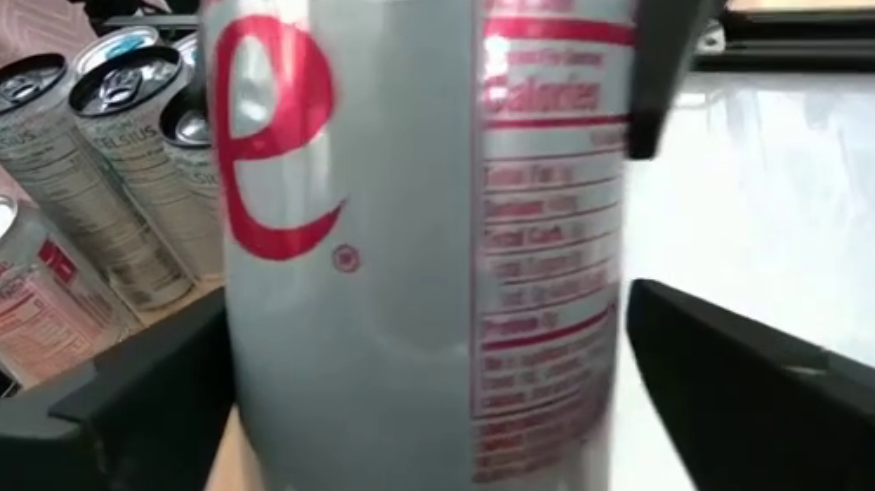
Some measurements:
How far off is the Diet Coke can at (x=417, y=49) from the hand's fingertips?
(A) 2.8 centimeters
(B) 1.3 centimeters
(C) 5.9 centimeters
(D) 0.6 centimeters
(C) 5.9 centimeters

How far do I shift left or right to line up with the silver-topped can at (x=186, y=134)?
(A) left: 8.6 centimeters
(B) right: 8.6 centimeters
(A) left: 8.6 centimeters

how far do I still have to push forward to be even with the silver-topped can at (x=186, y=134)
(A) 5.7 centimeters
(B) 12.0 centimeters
(B) 12.0 centimeters

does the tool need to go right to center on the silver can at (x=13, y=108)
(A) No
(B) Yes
(A) No

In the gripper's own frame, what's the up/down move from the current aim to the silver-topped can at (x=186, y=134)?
Up: 1.1 centimeters.

